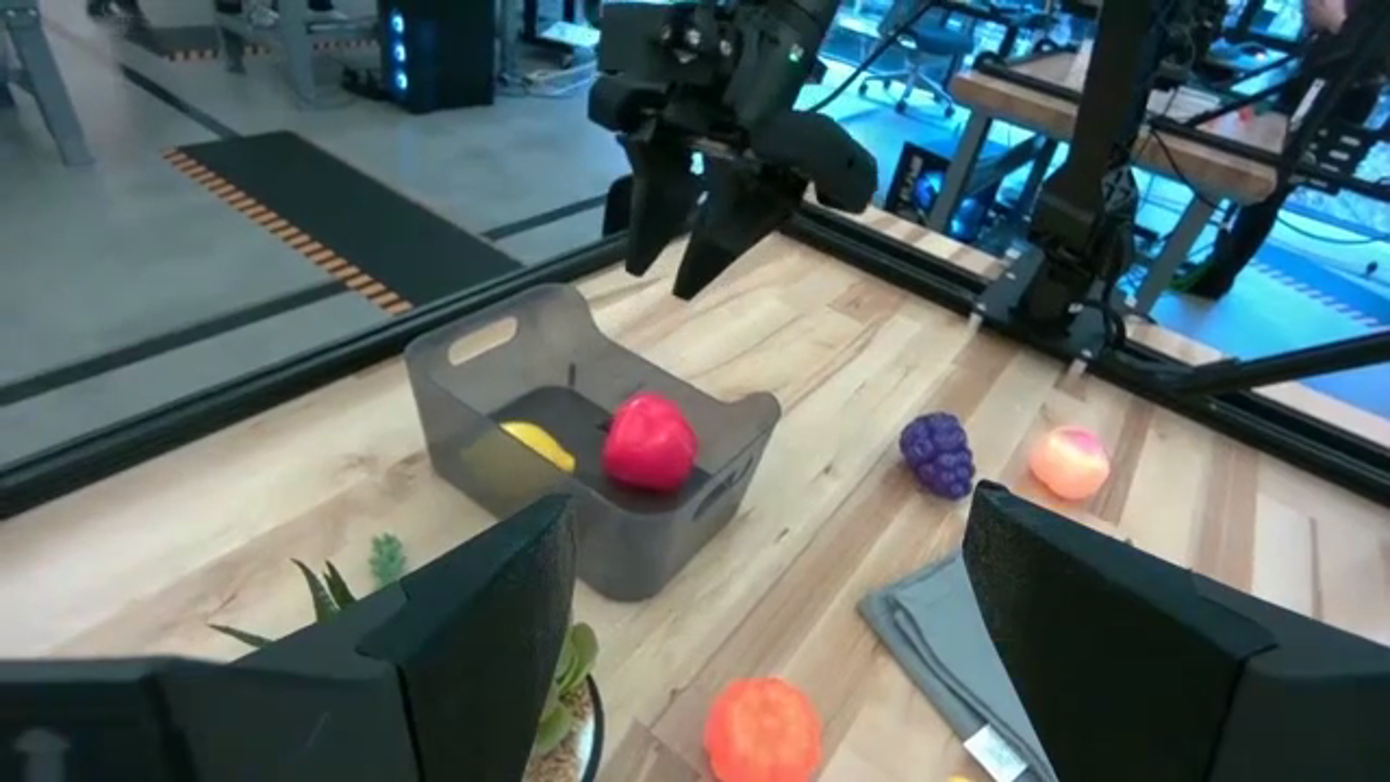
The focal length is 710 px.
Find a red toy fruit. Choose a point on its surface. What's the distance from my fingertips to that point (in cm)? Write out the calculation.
Where the fingertips would meet: pixel (767, 521), depth ≈ 11.0 cm
Red toy fruit: pixel (648, 446), depth ≈ 42.8 cm
Forward = object depth − fingertip depth = 42.8 − 11.0 = 31.8 cm
Right of the fingertips ≈ -4.3 cm
Down from the fingertips ≈ 1.0 cm
Total distance = √(forward² + right² + down²) = √(31.8² + (-4.3)² + 1.0²) = 32.1 cm
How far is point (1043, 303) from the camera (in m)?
0.684
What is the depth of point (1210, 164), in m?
1.592
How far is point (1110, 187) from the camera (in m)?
0.593
